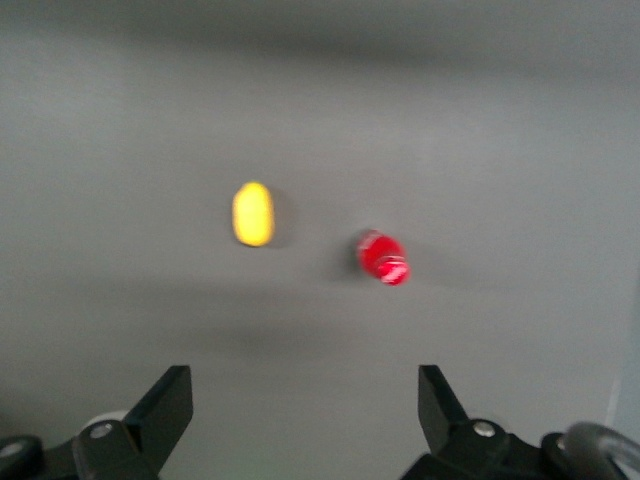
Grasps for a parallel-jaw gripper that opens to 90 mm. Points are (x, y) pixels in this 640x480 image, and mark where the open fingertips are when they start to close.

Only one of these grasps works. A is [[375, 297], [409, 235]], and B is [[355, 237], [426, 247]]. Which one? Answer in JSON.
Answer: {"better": "A", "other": "slips"}

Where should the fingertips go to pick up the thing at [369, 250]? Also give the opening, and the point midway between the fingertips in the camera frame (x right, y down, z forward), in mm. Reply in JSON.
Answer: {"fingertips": [[362, 278], [403, 242]], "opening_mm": 58, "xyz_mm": [62, 22, 413]}

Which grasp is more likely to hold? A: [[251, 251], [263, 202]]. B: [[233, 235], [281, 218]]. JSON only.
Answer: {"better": "B", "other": "finger_hits_object"}

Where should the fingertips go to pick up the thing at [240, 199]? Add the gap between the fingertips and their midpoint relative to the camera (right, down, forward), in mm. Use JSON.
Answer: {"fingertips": [[232, 213], [277, 213]], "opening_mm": 63, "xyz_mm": [-96, -37, 534]}

